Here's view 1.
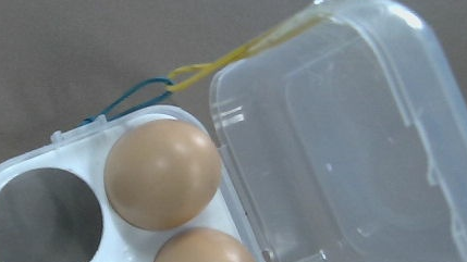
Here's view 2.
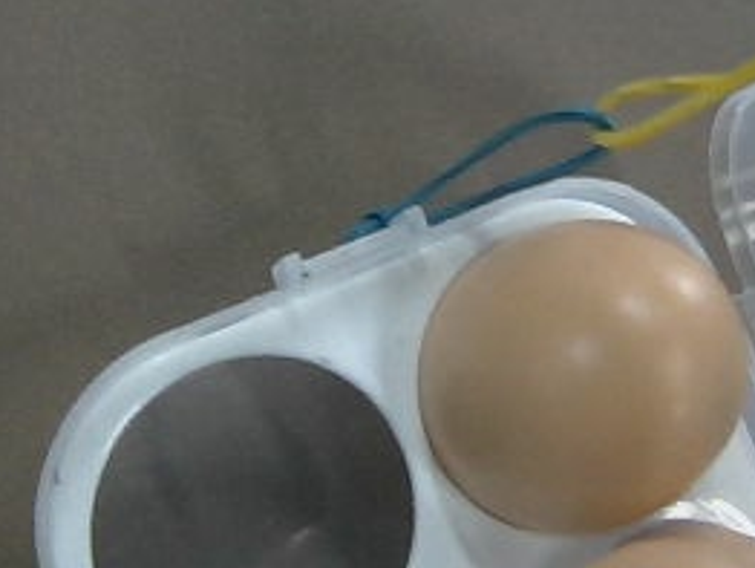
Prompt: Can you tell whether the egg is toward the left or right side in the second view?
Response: right

